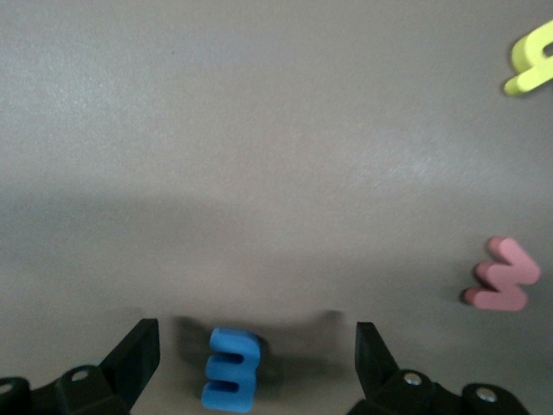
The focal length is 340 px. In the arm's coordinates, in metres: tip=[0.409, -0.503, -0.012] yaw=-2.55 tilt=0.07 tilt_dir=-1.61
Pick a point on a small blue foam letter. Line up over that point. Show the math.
Small blue foam letter: pixel (231, 369)
Where the gripper would land: (258, 337)
Gap right in the image ≈ -0.013 m
Gap up in the image ≈ -0.010 m
Image right, in the arm's axes = (cos(yaw), sin(yaw)) = (cos(-2.55), sin(-2.55)) = (-0.830, -0.558)
Image up, in the arm's axes = (-sin(yaw), cos(yaw)) = (0.558, -0.830)
Move = gap right × image right + gap up × image up = -0.013 × (-0.830, -0.558) + (-0.010) × (0.558, -0.830) = (0.005, 0.016) m
Target = tip + move = (0.409, -0.503) + (0.005, 0.016) = (0.414, -0.487) m
Length of the move = √(0.005² + 0.016²) = 0.017 m
Lined up before the move (within 0.02 m)? 0.017 < 0.02, so yes
